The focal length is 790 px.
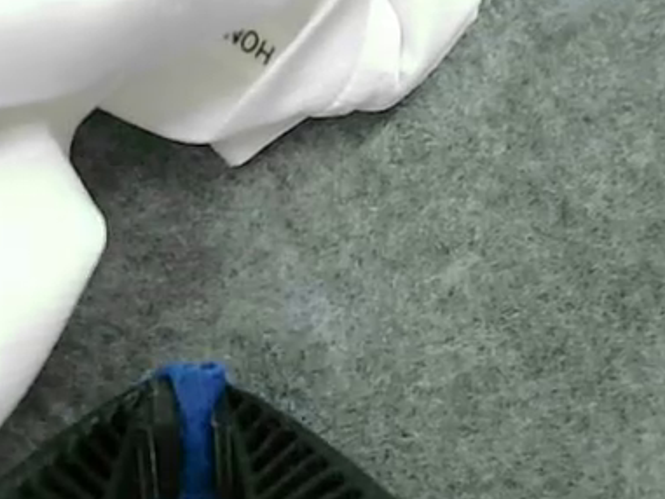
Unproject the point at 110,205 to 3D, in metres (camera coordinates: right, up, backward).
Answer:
(-0.041, 0.008, -0.145)

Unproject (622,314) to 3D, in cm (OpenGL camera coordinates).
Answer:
(6.0, -1.4, -17.6)

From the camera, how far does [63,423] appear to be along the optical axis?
0.142 m

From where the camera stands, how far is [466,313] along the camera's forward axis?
16.5 cm

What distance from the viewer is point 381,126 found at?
6.30 inches

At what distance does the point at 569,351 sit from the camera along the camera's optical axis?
172 mm

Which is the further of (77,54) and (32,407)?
(32,407)

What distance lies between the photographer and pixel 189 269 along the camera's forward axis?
149mm

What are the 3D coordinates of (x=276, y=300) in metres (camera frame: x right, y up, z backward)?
(-0.011, -0.010, -0.153)

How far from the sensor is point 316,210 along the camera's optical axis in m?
0.156

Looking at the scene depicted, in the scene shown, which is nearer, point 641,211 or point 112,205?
point 112,205

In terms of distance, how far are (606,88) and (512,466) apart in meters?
0.081

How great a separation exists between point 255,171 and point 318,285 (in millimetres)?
25

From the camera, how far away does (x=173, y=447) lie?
11.8 cm

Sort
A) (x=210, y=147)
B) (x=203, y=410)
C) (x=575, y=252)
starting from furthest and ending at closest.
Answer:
(x=575, y=252)
(x=210, y=147)
(x=203, y=410)

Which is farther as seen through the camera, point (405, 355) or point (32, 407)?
point (405, 355)

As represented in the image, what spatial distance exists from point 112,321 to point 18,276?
0.161 feet

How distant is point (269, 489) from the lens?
10.1cm

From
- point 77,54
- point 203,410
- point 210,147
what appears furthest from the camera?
point 210,147

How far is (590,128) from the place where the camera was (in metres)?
0.174

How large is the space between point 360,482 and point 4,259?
53 mm

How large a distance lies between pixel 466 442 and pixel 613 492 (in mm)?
35

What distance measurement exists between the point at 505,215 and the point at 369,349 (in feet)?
0.130
